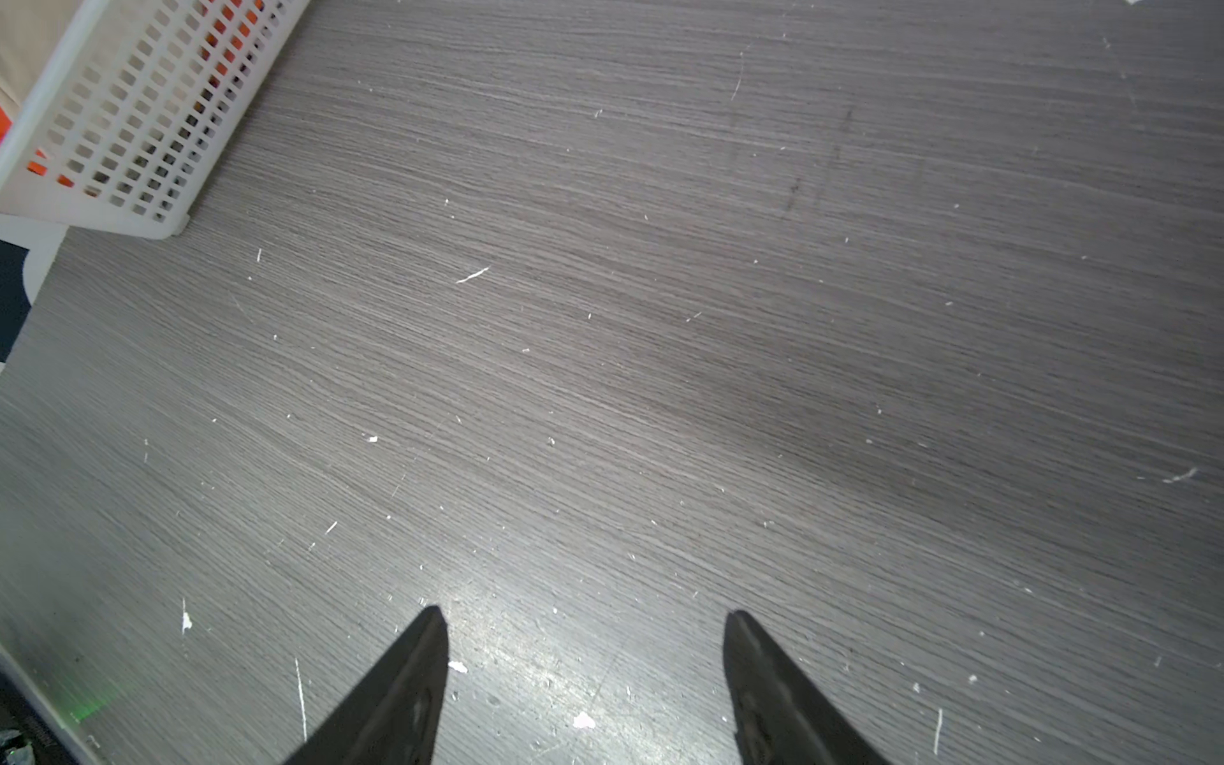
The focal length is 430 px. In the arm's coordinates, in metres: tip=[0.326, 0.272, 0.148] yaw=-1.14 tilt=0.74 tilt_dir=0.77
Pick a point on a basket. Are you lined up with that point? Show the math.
Basket: at (155, 72)
Spot straight below the gripper: (658, 551)
Gap right in the picture: about -0.302 m
Gap up in the picture: about 0.281 m
Picture right, in the arm's axes = (cos(yaw), sin(yaw)) = (cos(-1.14), sin(-1.14)) = (0.418, -0.909)
Picture up, in the arm's axes = (-sin(yaw), cos(yaw)) = (0.909, 0.418)
Move = gap right * picture right + gap up * picture up = -0.302 * (0.418, -0.909) + 0.281 * (0.909, 0.418) = (0.129, 0.392) m
New position = tip + move = (0.326, 0.272) + (0.129, 0.392) = (0.455, 0.664) m
Distance to move = sqrt(0.129^2 + 0.392^2) = 0.413 m
Lined up (within 0.02 m)? 0.413 >= 0.02, so no
